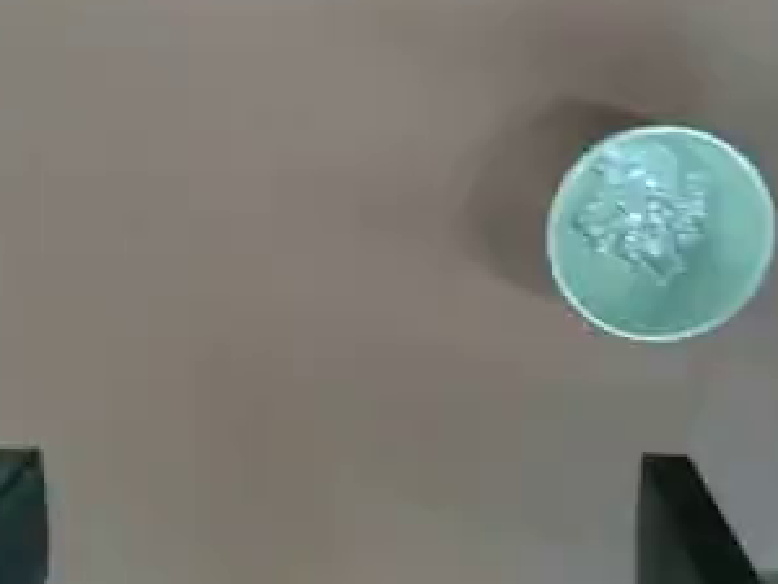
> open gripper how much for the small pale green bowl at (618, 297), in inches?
approximately 4.7 inches
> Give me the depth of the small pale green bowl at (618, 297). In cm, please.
approximately 57.1 centimetres
